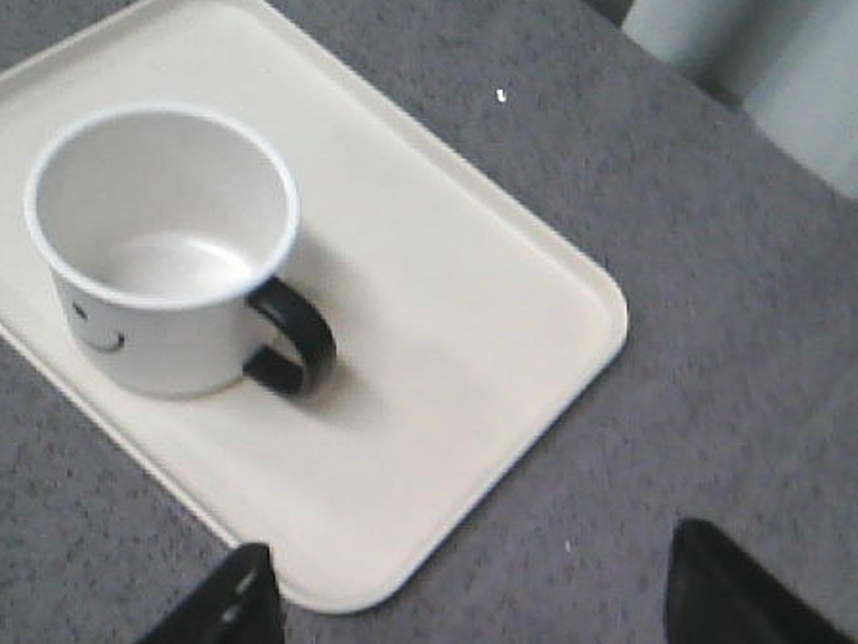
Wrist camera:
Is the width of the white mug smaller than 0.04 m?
No
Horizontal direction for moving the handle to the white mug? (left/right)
Left
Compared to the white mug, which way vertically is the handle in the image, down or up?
Down
